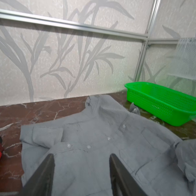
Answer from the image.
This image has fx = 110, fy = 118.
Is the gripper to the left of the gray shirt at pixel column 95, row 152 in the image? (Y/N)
Y
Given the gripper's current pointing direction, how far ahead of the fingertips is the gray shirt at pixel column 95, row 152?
176 millimeters
